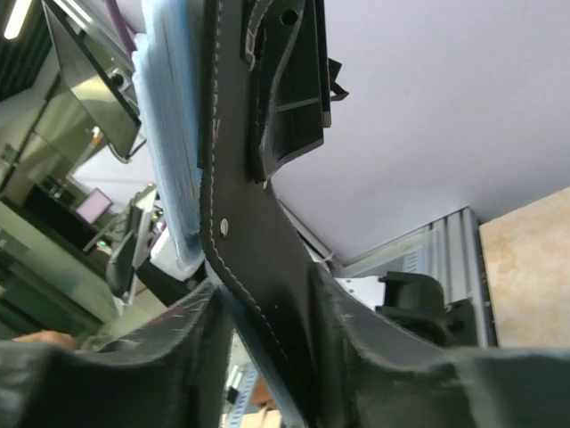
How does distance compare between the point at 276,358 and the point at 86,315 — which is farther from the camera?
the point at 86,315

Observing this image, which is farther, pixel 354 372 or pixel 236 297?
pixel 236 297

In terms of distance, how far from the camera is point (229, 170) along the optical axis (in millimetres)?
121

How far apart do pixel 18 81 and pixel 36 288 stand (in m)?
2.436

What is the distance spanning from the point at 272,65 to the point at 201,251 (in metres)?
0.093

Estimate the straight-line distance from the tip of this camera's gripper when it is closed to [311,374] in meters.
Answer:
0.043

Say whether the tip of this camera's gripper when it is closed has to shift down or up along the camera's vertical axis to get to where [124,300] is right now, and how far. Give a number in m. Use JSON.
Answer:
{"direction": "down", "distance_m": 0.104}

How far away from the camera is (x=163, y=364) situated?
0.060m

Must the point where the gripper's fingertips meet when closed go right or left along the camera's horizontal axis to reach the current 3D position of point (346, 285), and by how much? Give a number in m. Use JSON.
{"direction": "right", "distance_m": 0.078}

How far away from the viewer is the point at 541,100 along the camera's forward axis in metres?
0.549

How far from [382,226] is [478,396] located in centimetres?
75.6

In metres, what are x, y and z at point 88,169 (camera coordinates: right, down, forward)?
(-1.780, -0.400, 3.464)

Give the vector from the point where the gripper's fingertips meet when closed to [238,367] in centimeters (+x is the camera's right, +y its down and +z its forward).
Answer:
(-9.8, 31.5, 69.0)

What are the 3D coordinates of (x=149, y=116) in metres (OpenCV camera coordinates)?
(-0.036, -0.026, 0.102)

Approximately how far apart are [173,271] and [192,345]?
15.79 inches

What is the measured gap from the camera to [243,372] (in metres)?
0.805

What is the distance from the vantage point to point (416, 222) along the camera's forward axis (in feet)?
2.436

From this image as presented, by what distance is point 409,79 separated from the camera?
585mm

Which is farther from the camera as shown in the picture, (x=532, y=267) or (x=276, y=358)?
(x=532, y=267)

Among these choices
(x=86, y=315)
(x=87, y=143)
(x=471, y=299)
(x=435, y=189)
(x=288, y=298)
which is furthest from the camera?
(x=86, y=315)

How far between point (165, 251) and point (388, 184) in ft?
1.406

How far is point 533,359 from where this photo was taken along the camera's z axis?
3.3 centimetres

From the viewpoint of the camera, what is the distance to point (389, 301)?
1.405 ft

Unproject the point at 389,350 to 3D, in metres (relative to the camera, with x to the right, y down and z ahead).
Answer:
(0.019, 0.025, 0.069)

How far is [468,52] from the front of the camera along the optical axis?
1.768 feet

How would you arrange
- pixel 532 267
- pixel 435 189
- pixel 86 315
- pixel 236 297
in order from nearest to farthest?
pixel 236 297, pixel 532 267, pixel 435 189, pixel 86 315

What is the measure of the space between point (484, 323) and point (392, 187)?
0.291 metres
